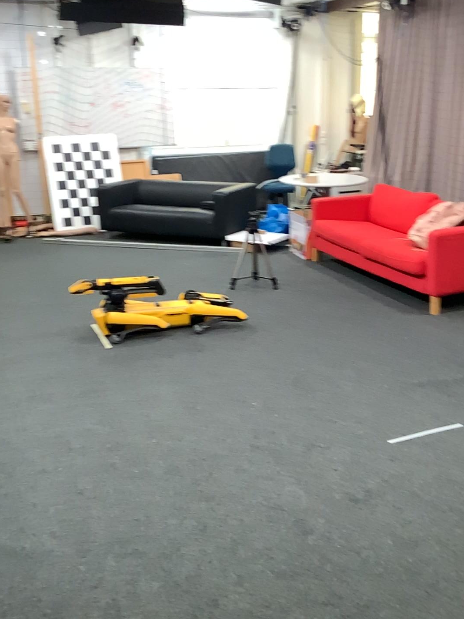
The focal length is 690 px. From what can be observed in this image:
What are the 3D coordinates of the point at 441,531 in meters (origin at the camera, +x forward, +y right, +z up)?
(2.69, 0.80, -0.85)

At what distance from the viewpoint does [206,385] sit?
408 cm

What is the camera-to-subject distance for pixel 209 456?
3.28 metres

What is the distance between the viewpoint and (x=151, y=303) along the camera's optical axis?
497cm

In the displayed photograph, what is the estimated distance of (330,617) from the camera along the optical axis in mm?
2280

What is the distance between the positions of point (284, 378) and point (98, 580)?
1.92 m

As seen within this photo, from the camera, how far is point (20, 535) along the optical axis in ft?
8.97

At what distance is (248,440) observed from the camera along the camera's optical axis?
11.2 feet

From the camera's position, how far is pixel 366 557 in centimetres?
255

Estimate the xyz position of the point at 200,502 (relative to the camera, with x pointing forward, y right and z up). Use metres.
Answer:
(2.91, -0.13, -0.79)

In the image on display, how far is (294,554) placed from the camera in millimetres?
2578

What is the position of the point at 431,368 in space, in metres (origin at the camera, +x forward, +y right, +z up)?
(4.26, 1.22, -0.36)

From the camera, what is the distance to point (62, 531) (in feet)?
9.01

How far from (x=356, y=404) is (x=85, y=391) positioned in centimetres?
153

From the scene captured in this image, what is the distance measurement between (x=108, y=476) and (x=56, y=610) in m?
0.82
